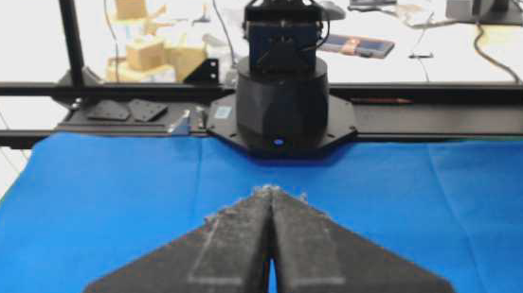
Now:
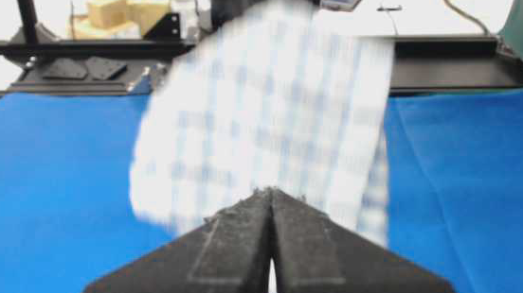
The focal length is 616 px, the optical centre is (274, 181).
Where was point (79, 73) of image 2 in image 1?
[121, 114]
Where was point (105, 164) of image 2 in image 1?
[146, 202]
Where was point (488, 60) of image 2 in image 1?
[519, 107]
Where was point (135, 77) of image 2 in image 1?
[176, 120]
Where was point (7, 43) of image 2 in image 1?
[54, 85]
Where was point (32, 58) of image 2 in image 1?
[78, 99]
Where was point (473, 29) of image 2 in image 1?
[504, 77]
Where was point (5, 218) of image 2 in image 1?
[50, 252]
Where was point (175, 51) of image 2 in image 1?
[214, 95]
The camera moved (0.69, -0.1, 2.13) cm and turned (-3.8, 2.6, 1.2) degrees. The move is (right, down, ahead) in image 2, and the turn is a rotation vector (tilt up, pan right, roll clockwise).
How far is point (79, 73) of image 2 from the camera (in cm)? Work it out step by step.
Match in image 1: (121, 114)
Lens distortion: small
Without the rotation = (121, 114) rotated by (3.8, -2.6, -1.2) degrees = (88, 75)
Disparity in x = 88 - 79 = 9 px, too small to triangulate
Estimated depth ≈ 87.5 cm
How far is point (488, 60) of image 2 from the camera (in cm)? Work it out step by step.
Match in image 1: (519, 107)
Lens distortion: small
Without the rotation = (519, 107) rotated by (3.8, -2.6, -1.2) degrees = (488, 62)
Disparity in y = 62 - 60 = 2 px, too small to triangulate
Estimated depth ≈ 95.6 cm
